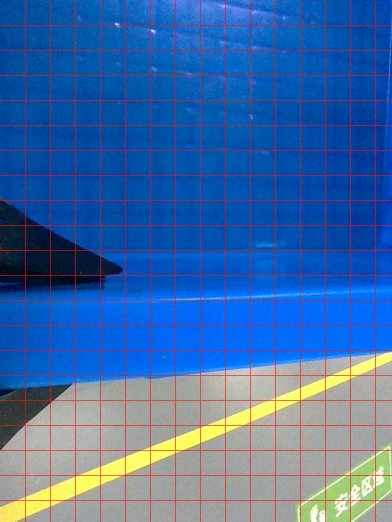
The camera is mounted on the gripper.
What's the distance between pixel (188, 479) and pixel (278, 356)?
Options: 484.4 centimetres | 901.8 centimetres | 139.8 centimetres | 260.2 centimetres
139.8 centimetres
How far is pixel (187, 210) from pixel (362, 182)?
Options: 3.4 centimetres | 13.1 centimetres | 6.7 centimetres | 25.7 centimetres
13.1 centimetres
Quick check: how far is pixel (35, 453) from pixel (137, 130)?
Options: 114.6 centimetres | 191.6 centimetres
114.6 centimetres
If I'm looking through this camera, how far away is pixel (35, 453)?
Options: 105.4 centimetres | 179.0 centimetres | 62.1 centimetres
105.4 centimetres
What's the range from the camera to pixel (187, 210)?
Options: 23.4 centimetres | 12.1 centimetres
23.4 centimetres
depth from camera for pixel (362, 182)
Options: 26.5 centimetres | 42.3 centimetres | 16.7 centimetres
26.5 centimetres
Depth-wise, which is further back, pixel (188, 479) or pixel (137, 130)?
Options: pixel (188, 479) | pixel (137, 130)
pixel (188, 479)
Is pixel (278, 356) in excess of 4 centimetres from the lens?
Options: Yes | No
Yes
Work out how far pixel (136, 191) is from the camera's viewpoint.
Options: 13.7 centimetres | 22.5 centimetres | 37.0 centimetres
22.5 centimetres
